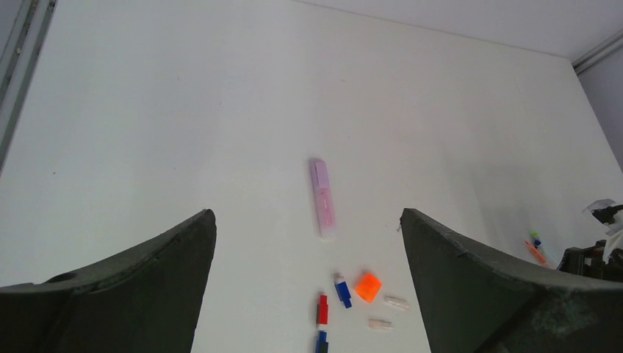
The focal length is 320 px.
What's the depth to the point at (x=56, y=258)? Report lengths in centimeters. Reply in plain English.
The distance between the lens and the point at (x=56, y=258) is 34.7 cm.
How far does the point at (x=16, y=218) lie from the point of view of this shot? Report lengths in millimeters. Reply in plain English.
From the viewpoint of this photo, the point at (x=16, y=218) is 351 mm away.
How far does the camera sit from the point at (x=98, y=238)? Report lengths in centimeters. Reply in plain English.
The distance between the lens and the point at (x=98, y=238) is 36.6 cm.
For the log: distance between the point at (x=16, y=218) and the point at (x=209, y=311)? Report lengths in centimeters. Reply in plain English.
A straight line from the point at (x=16, y=218) to the point at (x=209, y=311) would be 23.8 cm long.
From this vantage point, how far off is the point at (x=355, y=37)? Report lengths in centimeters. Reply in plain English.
Relative to the camera, the point at (x=355, y=37) sits at a depth of 62.1 cm.
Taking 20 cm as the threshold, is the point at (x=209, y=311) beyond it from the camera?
Yep
